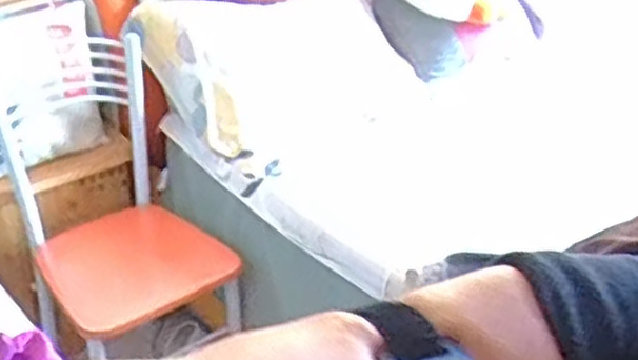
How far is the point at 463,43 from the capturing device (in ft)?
6.746

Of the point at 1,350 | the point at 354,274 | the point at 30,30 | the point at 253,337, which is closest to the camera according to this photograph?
the point at 253,337

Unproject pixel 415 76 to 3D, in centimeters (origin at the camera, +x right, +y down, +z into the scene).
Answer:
(24.0, -25.8, 201.0)

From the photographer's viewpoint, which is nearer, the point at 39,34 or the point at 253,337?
the point at 253,337

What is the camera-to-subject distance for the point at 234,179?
168.3cm

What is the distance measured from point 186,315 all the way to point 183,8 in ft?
2.305

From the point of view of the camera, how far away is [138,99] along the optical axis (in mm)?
1752

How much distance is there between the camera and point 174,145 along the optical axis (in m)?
1.799

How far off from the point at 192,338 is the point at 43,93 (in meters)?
0.653

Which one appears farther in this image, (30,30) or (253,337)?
(30,30)

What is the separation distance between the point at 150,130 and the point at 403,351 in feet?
5.230

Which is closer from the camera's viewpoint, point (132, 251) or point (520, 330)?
point (520, 330)

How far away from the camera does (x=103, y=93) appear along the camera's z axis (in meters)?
1.801

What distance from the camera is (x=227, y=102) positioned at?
5.694 ft

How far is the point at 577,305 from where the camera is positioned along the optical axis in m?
0.300

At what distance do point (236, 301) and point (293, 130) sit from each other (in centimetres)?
40.9

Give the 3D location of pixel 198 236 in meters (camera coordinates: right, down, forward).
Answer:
(-0.259, 0.121, 1.728)

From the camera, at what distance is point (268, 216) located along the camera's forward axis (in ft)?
5.337

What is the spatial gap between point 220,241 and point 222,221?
0.143 feet

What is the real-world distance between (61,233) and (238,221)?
1.241 ft

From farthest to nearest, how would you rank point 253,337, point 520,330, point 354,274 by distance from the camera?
point 354,274 > point 520,330 > point 253,337

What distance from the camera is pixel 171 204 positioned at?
6.144 feet

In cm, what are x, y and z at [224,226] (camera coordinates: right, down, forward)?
(-20.4, 10.1, 174.2)
